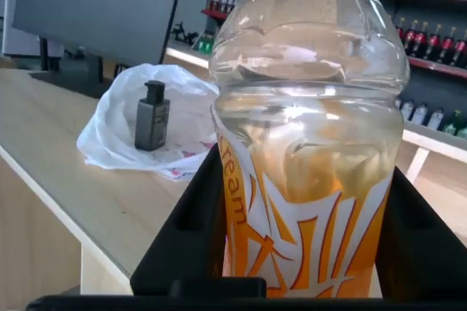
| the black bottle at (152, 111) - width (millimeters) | 62 |
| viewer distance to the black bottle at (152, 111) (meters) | 0.575 |
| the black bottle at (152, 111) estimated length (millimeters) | 148 |
